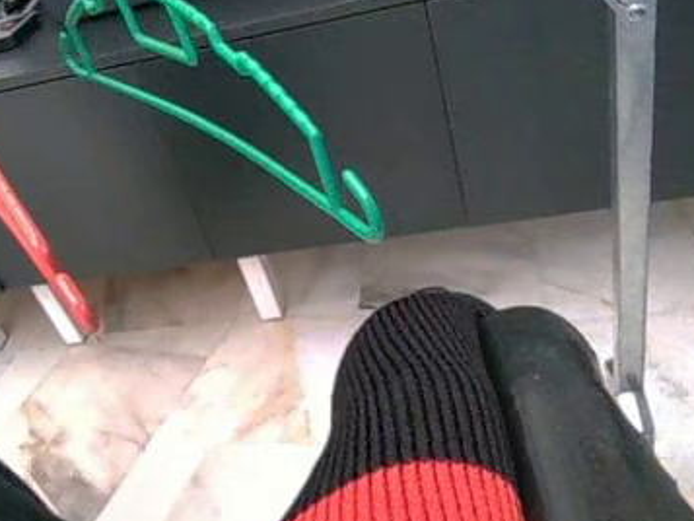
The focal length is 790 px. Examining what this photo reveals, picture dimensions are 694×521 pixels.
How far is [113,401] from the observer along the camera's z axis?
1363 millimetres

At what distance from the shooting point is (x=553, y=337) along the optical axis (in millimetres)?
85

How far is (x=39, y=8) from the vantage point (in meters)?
1.241

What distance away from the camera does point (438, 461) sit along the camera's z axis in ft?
0.210

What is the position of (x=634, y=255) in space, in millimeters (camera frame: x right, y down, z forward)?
(227, -3, 621)

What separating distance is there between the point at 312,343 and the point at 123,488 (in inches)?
15.11

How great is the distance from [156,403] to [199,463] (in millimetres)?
181

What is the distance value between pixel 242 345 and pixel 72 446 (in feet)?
1.074

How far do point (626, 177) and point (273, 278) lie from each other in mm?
893

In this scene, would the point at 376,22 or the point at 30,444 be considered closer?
the point at 376,22

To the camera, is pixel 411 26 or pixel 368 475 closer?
pixel 368 475

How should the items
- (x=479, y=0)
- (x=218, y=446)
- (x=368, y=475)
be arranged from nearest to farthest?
(x=368, y=475), (x=479, y=0), (x=218, y=446)

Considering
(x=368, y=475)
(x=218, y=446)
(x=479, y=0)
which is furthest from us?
(x=218, y=446)

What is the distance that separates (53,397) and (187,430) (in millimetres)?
316

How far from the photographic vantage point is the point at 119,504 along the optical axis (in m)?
1.168

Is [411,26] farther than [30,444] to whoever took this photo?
No

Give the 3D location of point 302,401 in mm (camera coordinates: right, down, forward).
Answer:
(-71, 224, 1244)

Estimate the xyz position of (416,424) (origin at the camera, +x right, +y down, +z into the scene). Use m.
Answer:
(0.006, 0.014, 0.066)

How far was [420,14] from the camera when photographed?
35.86 inches

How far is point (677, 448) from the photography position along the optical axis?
39.74 inches

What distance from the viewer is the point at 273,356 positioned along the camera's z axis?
4.417 feet

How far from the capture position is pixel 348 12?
0.919m

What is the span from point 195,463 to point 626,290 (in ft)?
2.534
